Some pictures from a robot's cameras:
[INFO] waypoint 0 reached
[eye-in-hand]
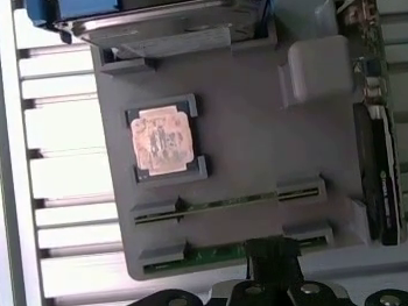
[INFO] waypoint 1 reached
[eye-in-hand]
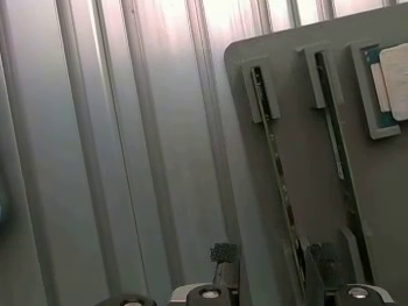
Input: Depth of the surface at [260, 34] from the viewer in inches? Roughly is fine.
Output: 11 inches
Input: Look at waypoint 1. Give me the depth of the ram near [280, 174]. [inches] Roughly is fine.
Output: 11 inches
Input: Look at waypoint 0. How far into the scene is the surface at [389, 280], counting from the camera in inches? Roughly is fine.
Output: 14 inches
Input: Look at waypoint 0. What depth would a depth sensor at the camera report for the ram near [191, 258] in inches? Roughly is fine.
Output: 14 inches
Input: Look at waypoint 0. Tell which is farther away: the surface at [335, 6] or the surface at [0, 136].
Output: the surface at [0, 136]
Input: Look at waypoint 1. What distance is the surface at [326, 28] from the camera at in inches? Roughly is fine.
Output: 10 inches
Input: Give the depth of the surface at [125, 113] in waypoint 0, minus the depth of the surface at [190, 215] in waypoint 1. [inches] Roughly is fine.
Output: 2 inches
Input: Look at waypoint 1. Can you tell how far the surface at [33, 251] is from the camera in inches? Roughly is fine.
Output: 12 inches
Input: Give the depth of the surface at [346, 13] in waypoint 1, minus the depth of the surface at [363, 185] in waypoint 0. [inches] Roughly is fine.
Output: -2 inches
